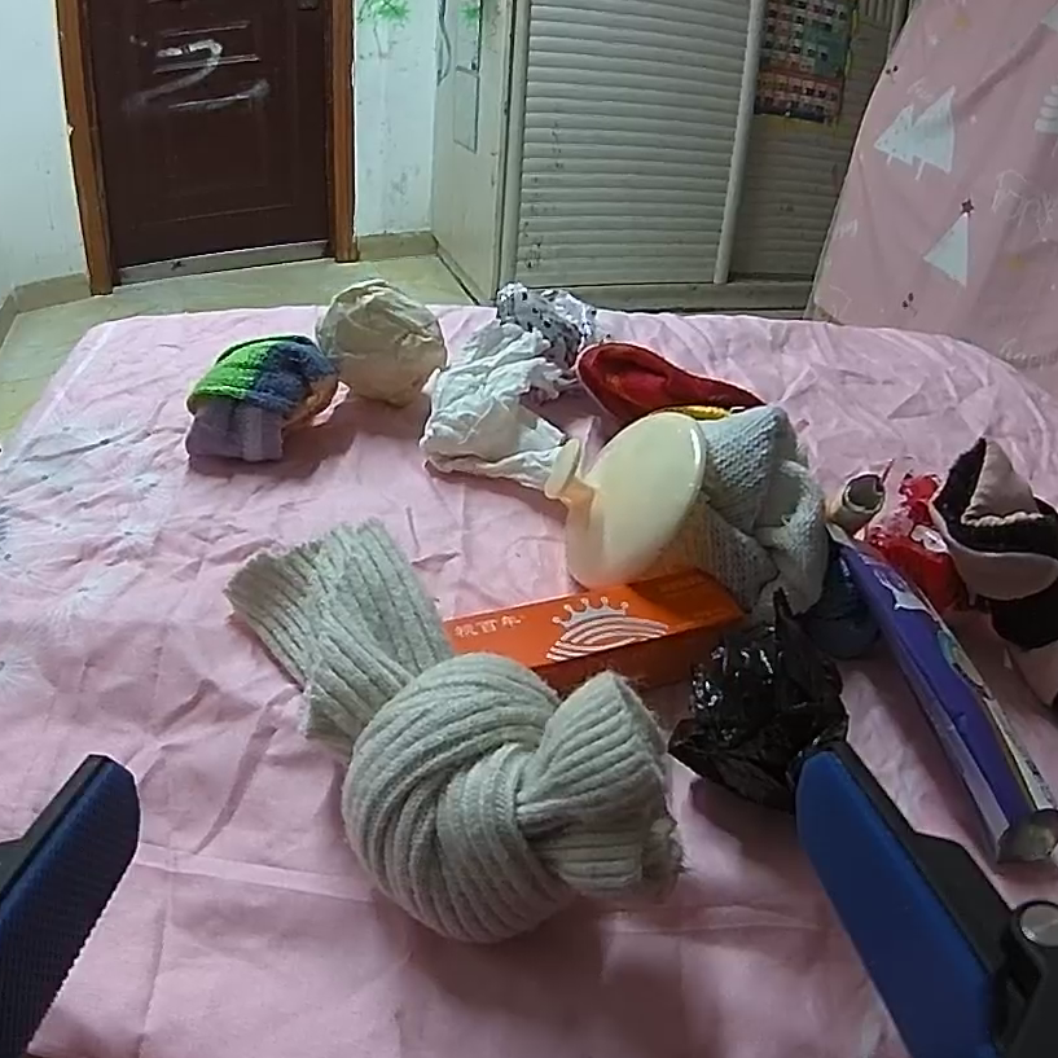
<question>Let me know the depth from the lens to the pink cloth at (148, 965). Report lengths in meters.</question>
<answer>0.152 meters</answer>
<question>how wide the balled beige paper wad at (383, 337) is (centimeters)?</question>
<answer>5.4 centimeters</answer>
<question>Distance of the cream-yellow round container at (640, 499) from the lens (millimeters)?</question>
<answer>239 millimeters</answer>
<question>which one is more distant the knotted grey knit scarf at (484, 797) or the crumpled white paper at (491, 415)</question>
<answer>the crumpled white paper</answer>
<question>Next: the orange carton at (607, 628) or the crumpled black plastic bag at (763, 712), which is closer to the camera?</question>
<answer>the crumpled black plastic bag</answer>
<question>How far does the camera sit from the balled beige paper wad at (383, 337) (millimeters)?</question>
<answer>327 millimeters</answer>
